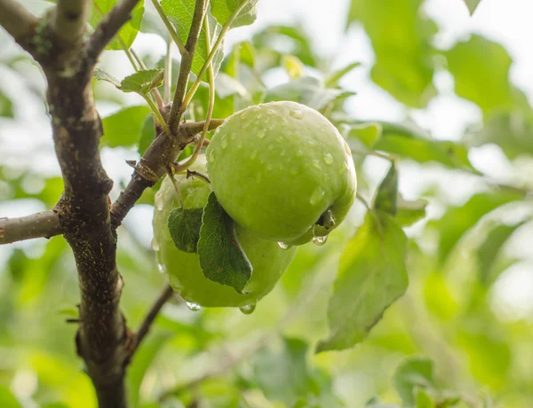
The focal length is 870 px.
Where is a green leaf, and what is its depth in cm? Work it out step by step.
Location: (367, 281)
Endpoints: (337, 349), (392, 217)
Apparent size = √((392 - 337)² + (349 - 217)²) = 143 px
True size ≈ 6.9 cm
Distance from the camera = focal length · true size / apparent size = 870 · 6.9 / 143 = 42.0 cm
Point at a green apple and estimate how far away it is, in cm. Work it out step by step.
Location: (190, 264)
Endpoints: (156, 200), (261, 296)
Apparent size = √((261 - 156)² + (296 - 200)²) = 142 px
True size ≈ 6.1 cm
Distance from the camera = focal length · true size / apparent size = 870 · 6.1 / 142 = 37.4 cm
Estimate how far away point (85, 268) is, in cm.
35.5
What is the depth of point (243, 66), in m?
0.50
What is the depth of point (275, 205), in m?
0.33
